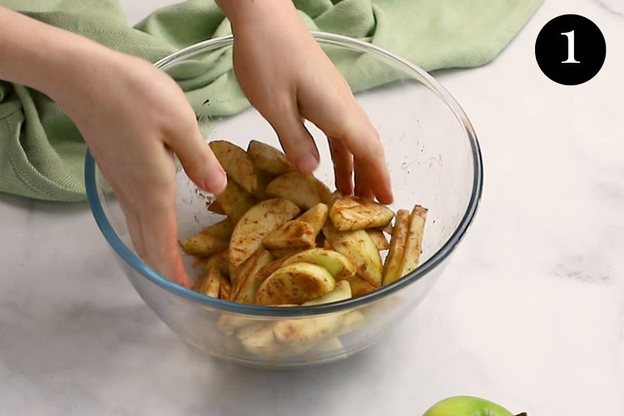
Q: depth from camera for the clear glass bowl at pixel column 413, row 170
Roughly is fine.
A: 35 in
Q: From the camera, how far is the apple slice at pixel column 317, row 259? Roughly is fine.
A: 29 in
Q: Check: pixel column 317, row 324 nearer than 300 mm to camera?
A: No
